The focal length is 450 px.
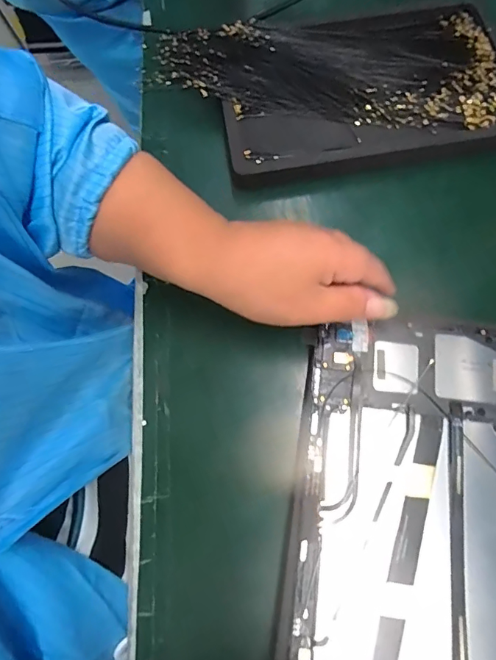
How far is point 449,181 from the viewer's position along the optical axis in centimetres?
34.1

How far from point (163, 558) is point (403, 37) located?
1.462ft

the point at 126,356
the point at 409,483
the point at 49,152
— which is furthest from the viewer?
the point at 126,356

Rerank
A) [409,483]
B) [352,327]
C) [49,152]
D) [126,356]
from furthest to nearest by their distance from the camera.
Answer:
[126,356]
[352,327]
[409,483]
[49,152]

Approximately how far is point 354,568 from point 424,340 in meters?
0.142

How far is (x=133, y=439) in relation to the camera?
1.020ft

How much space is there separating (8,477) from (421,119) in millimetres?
377

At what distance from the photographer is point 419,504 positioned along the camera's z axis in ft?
0.858

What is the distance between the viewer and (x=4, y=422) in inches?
8.56

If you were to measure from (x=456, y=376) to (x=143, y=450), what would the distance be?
0.211 meters

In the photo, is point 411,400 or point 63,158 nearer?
point 63,158

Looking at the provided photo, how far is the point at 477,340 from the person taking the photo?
11.21 inches

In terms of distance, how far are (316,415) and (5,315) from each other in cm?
18.4

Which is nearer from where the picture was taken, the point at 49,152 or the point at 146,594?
the point at 49,152

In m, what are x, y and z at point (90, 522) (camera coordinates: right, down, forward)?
(-0.092, 0.113, 0.273)

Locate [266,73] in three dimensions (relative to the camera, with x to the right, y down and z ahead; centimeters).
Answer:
(1.6, -21.7, 36.4)

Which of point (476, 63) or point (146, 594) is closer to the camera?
point (146, 594)

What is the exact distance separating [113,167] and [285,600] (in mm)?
263

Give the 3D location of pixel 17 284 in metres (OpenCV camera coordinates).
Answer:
(-0.120, -0.024, 0.235)

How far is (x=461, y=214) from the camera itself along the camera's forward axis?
13.33 inches

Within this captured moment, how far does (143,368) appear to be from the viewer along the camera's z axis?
32.4cm

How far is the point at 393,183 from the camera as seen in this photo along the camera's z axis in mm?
344

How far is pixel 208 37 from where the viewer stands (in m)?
0.378
